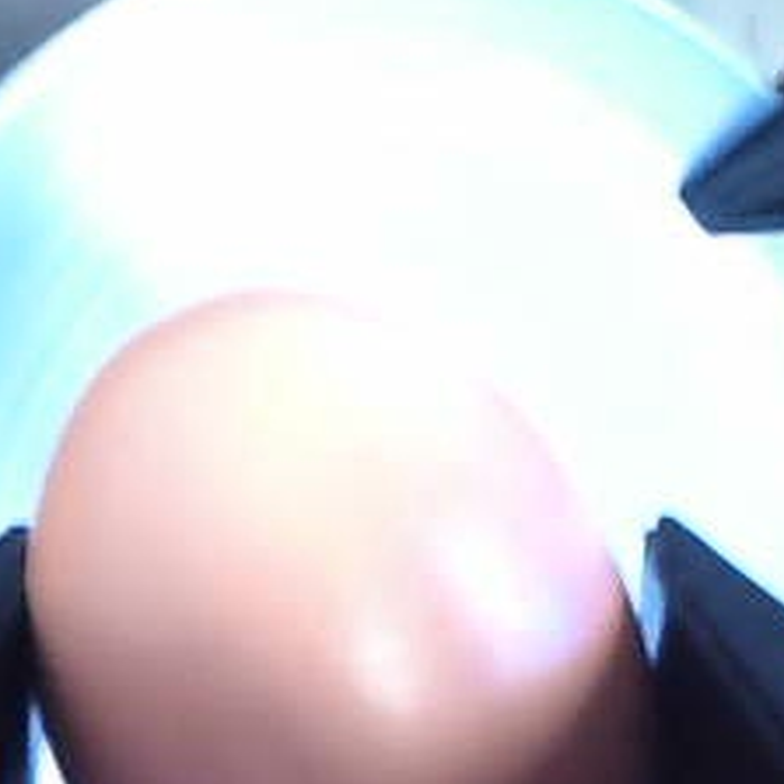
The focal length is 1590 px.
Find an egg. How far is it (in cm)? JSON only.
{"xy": [344, 673], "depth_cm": 10.2}
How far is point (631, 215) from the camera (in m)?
0.269
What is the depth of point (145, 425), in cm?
11.3
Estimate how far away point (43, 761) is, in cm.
11.7
